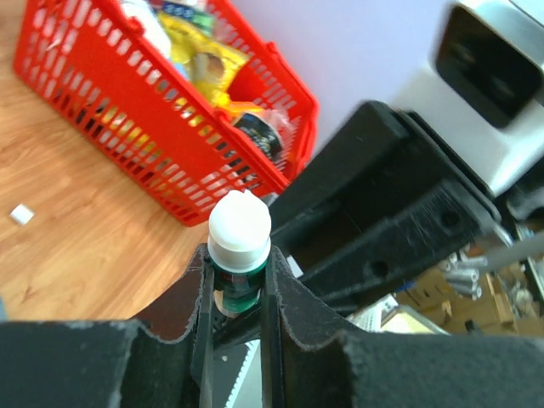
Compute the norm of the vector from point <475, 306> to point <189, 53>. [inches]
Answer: 116.9
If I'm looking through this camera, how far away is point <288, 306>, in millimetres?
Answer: 87
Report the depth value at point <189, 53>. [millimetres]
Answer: 611
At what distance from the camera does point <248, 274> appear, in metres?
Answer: 0.115
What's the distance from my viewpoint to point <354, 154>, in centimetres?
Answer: 15.9
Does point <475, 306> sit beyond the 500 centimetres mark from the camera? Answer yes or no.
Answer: No.
